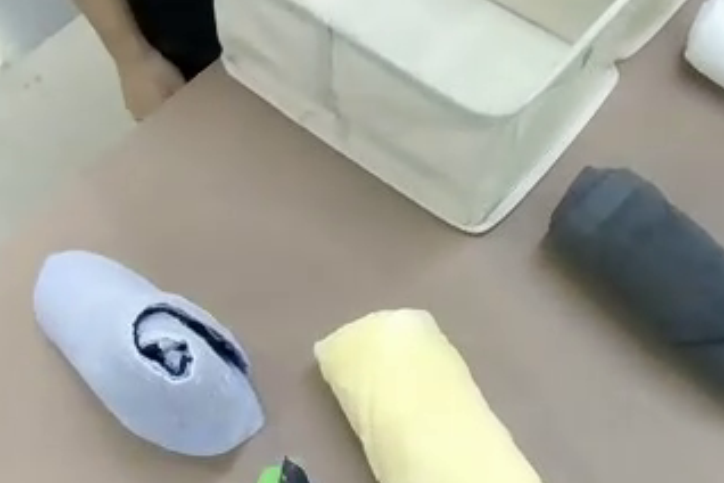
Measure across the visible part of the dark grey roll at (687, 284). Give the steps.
Physical span ≈ 7.6 cm
Edges: (651, 331), (720, 244)
Span in the image = √((720 - 651)² + (331 - 244)²) = 111 px
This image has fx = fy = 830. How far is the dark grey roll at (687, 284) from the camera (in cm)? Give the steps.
Distance from the camera = focal length × physical span / span in the image = 830 × 7.6 / 111 = 56.8 cm
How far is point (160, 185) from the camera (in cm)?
61.3
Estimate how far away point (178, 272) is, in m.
0.581
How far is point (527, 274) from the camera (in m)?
0.599
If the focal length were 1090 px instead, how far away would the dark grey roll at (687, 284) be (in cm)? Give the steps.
Distance from the camera = focal length × physical span / span in the image = 1090 × 7.6 / 111 = 74.6 cm
